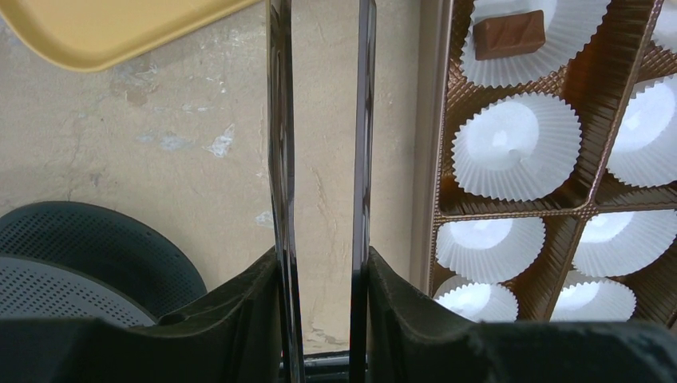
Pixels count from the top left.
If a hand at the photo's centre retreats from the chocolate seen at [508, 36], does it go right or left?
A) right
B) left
B) left
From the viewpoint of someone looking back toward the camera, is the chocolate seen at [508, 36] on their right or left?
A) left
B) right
A) left
